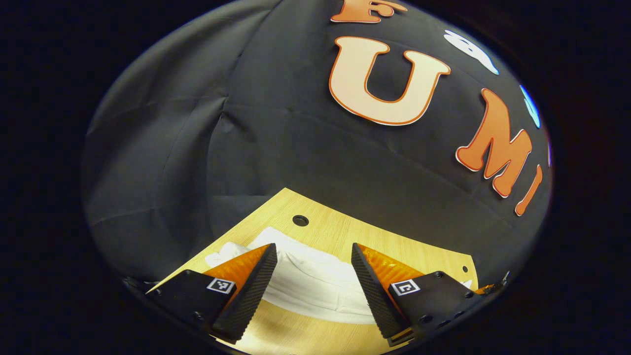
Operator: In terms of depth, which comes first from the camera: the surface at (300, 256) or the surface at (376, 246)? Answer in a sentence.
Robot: Of the surface at (300, 256) and the surface at (376, 246), the camera is closer to the surface at (300, 256).
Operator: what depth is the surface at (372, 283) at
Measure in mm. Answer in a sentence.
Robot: Along the camera's viewing axis, the surface at (372, 283) is 76 millimetres out.
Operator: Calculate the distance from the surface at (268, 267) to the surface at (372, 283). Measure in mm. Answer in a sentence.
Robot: The 3D distance between the surface at (268, 267) and the surface at (372, 283) comes to 81 millimetres.
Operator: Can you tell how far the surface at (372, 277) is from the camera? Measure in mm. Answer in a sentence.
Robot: The camera sees the surface at (372, 277) at a depth of 79 millimetres.
